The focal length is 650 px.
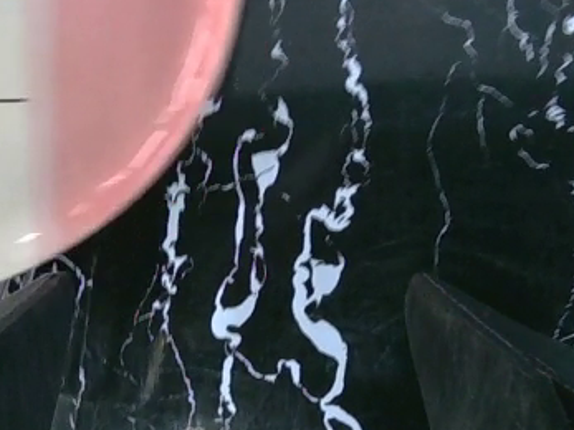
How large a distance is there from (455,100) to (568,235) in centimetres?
7.8

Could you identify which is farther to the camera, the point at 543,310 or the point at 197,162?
the point at 197,162

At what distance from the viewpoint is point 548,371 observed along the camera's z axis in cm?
9.1

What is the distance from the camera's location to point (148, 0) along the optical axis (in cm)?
19.9

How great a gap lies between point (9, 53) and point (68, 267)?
0.171 metres

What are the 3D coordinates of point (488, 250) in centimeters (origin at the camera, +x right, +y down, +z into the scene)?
(8.7, 1.5, 28.7)

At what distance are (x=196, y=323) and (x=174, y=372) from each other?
26 millimetres

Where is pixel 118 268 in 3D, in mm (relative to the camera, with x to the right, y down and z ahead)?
(-86, 27, 326)

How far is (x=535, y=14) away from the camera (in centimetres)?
30.7

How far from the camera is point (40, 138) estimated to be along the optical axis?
19.8cm

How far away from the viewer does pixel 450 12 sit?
1.040 feet

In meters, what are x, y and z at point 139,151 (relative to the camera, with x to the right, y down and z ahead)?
(-0.049, -0.021, 0.214)

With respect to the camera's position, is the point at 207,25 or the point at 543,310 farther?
the point at 543,310

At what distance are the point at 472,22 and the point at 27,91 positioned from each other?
0.701 ft

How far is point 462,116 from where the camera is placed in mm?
304

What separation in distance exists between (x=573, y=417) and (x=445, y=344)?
51 mm

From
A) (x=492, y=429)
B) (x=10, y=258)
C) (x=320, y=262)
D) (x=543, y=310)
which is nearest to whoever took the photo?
(x=492, y=429)

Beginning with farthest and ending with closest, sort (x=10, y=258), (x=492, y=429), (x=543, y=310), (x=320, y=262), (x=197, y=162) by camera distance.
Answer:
(x=197, y=162)
(x=320, y=262)
(x=543, y=310)
(x=10, y=258)
(x=492, y=429)

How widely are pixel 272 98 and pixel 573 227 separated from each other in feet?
0.496

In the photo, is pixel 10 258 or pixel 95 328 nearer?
pixel 10 258

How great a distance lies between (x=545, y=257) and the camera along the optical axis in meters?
0.282

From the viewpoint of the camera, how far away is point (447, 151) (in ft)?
0.989

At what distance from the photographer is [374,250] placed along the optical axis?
0.980 ft
